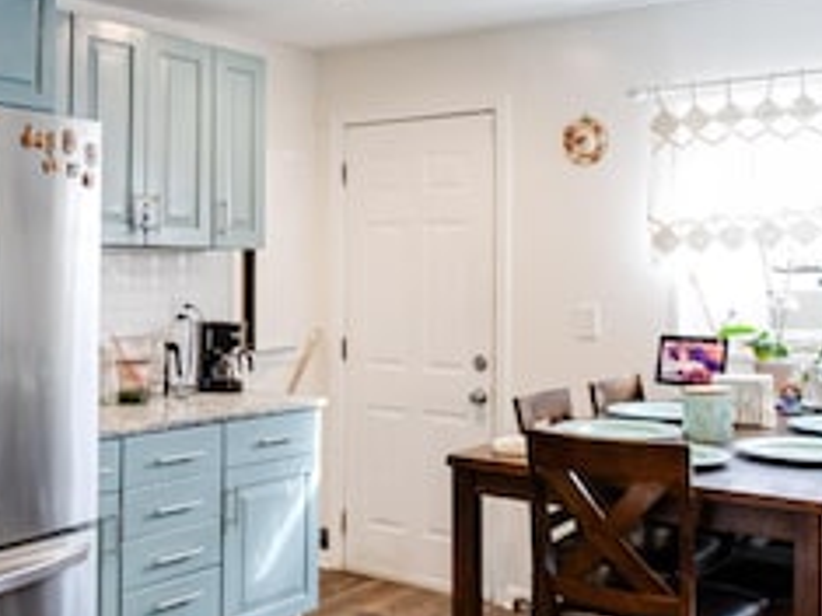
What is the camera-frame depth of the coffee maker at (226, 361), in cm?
449.2
